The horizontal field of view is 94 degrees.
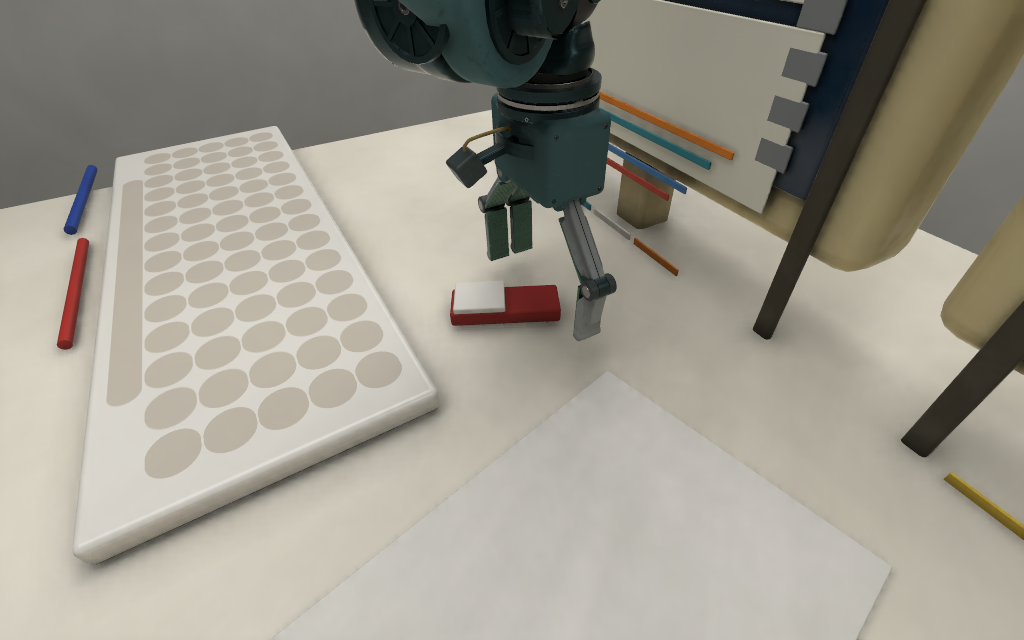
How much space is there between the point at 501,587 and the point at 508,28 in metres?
0.373

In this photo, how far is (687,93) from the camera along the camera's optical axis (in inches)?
20.30

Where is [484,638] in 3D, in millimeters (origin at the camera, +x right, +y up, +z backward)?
(-19, -218, -327)

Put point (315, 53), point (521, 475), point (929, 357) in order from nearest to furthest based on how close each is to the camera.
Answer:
1. point (521, 475)
2. point (929, 357)
3. point (315, 53)

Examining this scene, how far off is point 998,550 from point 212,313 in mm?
764

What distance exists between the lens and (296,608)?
347 mm

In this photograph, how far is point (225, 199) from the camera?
2.522 ft

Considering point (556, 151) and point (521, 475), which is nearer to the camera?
point (556, 151)

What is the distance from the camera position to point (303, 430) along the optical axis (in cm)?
43.0

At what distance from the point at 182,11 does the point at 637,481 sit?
1964 millimetres

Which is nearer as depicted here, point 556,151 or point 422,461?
point 556,151

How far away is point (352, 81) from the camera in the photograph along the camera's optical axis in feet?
6.128

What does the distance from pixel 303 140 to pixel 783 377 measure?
6.435ft

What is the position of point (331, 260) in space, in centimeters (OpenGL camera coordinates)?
(-23.8, 7.8, -63.0)

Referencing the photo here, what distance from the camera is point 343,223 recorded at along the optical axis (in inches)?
29.77

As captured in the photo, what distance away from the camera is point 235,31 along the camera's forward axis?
1.617m

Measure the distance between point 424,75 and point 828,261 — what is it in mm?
1916

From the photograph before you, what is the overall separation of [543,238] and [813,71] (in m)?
0.381

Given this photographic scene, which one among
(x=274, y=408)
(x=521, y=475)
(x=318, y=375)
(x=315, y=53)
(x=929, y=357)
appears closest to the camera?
(x=521, y=475)

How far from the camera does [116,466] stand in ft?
1.338

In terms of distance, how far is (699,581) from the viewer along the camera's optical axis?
1.148 ft

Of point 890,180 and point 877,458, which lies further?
point 877,458

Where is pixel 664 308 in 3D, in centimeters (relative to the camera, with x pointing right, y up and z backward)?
(18.5, 1.4, -58.1)
